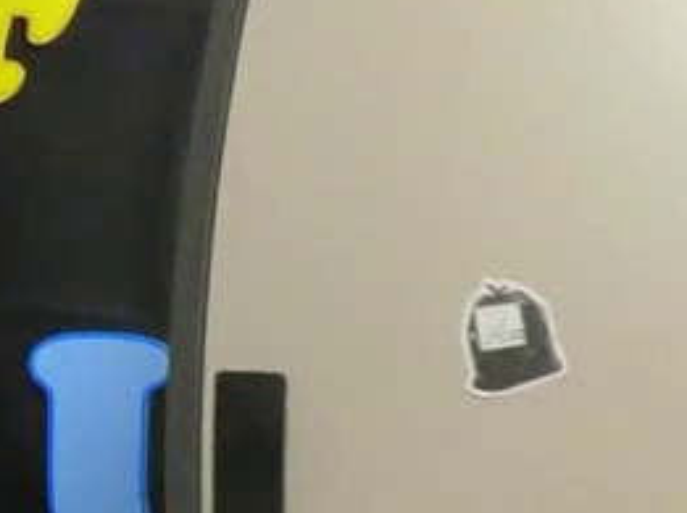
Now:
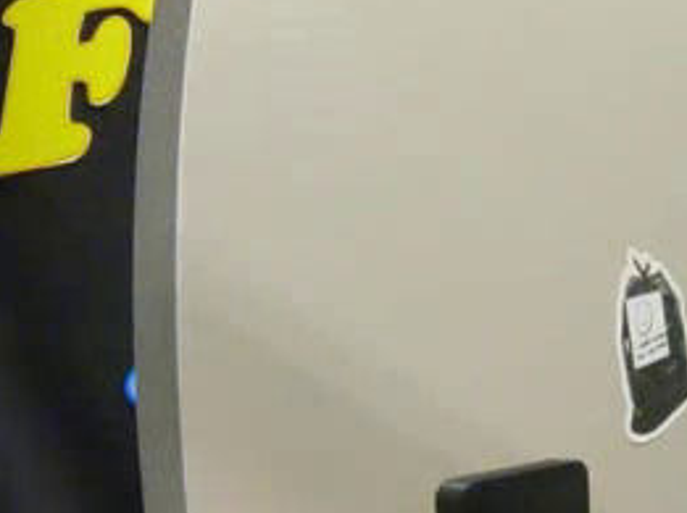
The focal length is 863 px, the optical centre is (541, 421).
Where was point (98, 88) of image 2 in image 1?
[41, 24]
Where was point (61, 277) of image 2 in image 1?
out of view
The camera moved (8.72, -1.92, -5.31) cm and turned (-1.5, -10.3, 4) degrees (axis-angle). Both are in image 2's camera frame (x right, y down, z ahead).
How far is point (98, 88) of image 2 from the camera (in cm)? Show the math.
Match in image 1: (41, 24)
Lens distortion: too large to triangulate
Depth ≈ 90.7 cm
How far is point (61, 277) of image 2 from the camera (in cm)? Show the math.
Match in image 1: out of view, so can't triangulate
Depth ≈ 91.6 cm
